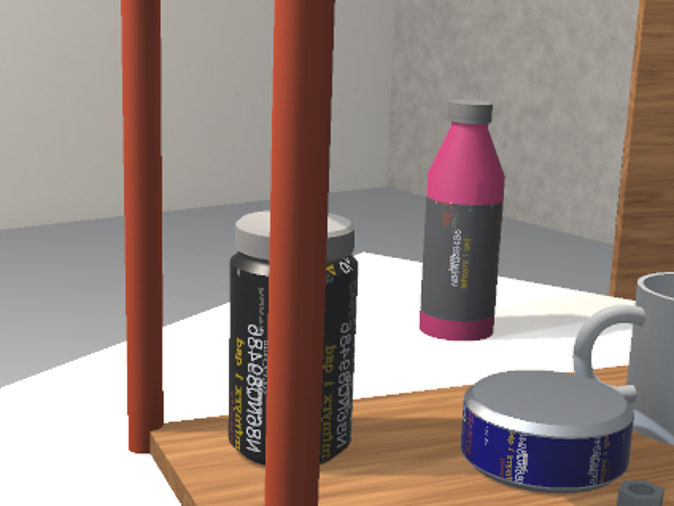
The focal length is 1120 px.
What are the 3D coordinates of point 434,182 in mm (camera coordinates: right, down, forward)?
(68, -49, 778)

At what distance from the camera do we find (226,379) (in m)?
0.703

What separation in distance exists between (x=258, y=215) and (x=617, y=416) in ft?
0.657

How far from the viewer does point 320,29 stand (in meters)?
0.342

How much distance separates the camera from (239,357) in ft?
1.778

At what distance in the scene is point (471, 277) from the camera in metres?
0.781

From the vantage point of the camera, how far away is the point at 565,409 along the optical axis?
21.34 inches

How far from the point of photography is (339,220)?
1.807 feet

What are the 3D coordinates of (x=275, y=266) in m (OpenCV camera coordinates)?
(-0.020, 0.004, 0.362)

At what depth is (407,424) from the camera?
609mm

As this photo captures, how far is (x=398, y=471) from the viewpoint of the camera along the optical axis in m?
0.549
